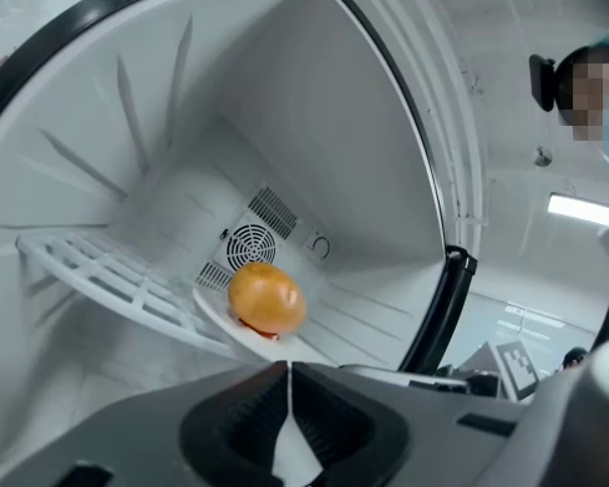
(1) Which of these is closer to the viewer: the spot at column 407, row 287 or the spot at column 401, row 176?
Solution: The spot at column 401, row 176.
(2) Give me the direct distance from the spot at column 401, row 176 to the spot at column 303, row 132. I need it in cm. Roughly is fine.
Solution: 13 cm.
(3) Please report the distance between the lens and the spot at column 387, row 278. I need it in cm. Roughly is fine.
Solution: 31 cm.
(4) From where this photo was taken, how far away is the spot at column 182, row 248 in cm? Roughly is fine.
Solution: 23 cm.
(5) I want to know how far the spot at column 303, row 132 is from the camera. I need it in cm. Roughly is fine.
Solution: 22 cm.
